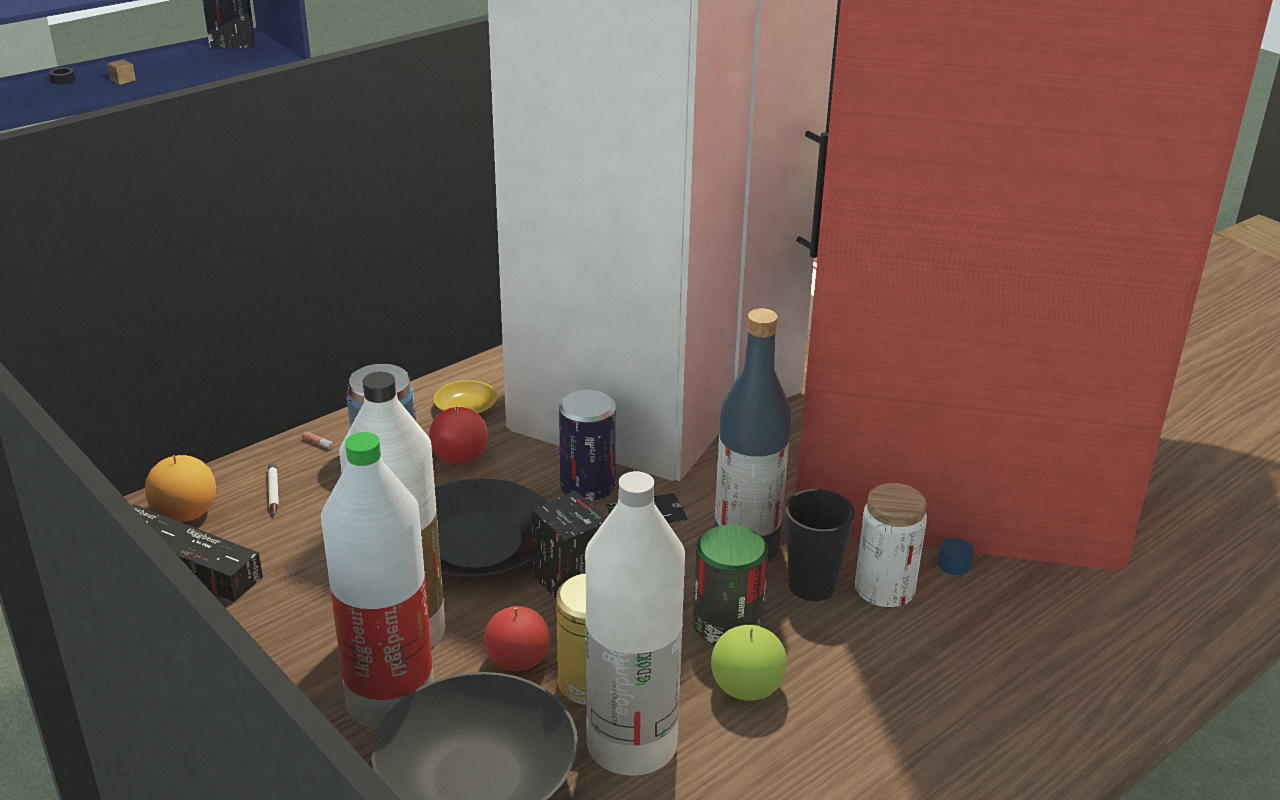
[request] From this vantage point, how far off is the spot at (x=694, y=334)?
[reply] 1.66 metres
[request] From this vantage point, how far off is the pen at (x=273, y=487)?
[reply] 1.71 metres
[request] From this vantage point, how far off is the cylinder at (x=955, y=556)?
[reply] 1.60 metres
